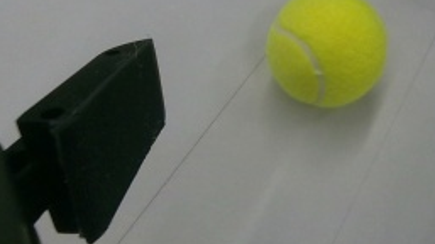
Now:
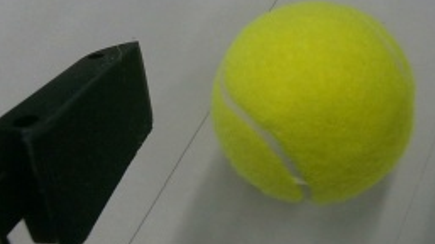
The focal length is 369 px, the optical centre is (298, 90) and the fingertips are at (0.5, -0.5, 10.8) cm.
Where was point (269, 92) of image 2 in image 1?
[306, 20]
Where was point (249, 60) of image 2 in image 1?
[293, 7]
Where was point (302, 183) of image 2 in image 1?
[319, 74]
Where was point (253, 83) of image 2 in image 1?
[296, 18]
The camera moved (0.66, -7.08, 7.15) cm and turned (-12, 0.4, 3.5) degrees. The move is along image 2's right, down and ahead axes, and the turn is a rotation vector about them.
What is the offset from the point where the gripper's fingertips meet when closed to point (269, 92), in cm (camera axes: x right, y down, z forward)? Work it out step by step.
Same point in image 1: (306, 20)
Lens distortion: small
With the camera's turn undone = (306, 20) rotated by (12, -0.4, -3.5) degrees = (297, -65)
Parallax in y = -65 − 92 = -157 px
Pixels from centre = -65 − 90 = -155 px
Depth = (focal length × move down − pixels from centre × move ahead) ÷ parallax = (369 × (-7.08) − (-155) × 7.15) ÷ (-157) = (-2612.52 − (-1108.25)) ÷ (-157) = -1504.27 ÷ (-157) = 9.6 cm
Right of the camera = (x − centre x) × depth ÷ focal length = (269 − 298) × 9.6 ÷ 369 = -0.8 cm
Down from the camera = (y − centre y) × depth ÷ focal length = (92 − 90) × 9.6 ÷ 369 = 0.1 cm
Offset = (right, down, depth) − fingertips = (-0.8, 0.1, 9.6) − (0.5, -0.5, 10.8) = (-1.3, 0.6, -1.2) cm
Between the fingers? yes
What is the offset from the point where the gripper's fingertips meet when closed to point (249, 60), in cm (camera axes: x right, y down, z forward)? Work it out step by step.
Same point in image 1: (293, 7)
Lens distortion: small
With the camera's turn undone = (293, 7) rotated by (12, -0.4, -3.5) degrees = (282, -79)
Parallax in y = -79 − 60 = -139 px
Pixels from centre = -79 − 90 = -169 px
Depth = (focal length × move down − pixels from centre × move ahead) ÷ parallax = (369 × (-7.08) − (-169) × 7.15) ÷ (-139) = (-2612.52 − (-1208.35)) ÷ (-139) = -1404.17 ÷ (-139) = 10.1 cm
Right of the camera = (x − centre x) × depth ÷ focal length = (249 − 298) × 10.1 ÷ 369 = -1.3 cm
Down from the camera = (y − centre y) × depth ÷ focal length = (60 − 90) × 10.1 ÷ 369 = -0.8 cm
Offset = (right, down, depth) − fingertips = (-1.3, -0.8, 10.1) − (0.5, -0.5, 10.8) = (-1.8, -0.3, -0.7) cm
Between the fingers? yes
